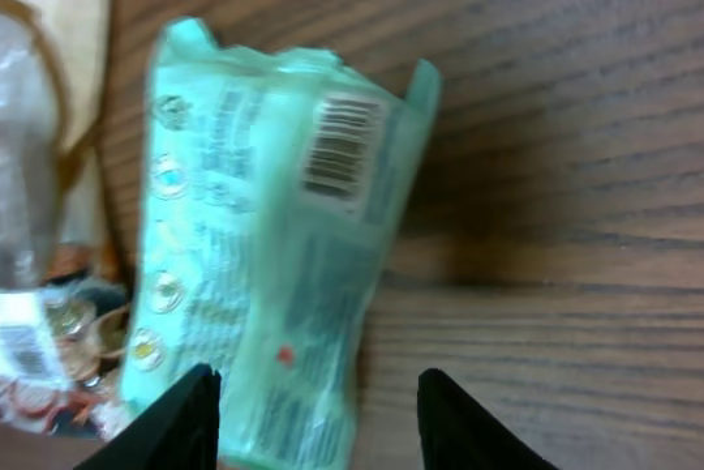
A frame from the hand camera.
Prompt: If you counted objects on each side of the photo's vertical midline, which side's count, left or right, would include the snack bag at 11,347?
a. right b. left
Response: b

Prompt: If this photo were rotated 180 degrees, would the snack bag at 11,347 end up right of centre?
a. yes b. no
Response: a

